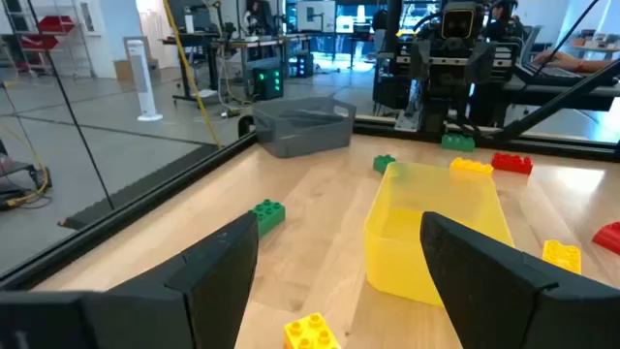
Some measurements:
Moving your eyes upward from the bottom of the picture, which do you hit first: the yellow block near column 308, row 334 or the green block near column 269, row 211?
Answer: the yellow block
With only the camera's flash as light, would the yellow block near column 308, row 334 receive more flash light than the green block near column 269, row 211?
Answer: yes
If you scatter-plot the objects' pixel coordinates on matplotlib's default y-up axes without inverting them, which of the yellow block near column 308, row 334 or the green block near column 269, row 211 is plotted lower?
Answer: the green block
Suppose someone nudged the green block near column 269, row 211 closer to the gripper. In the camera's view, would it shift left or right?
Answer: right
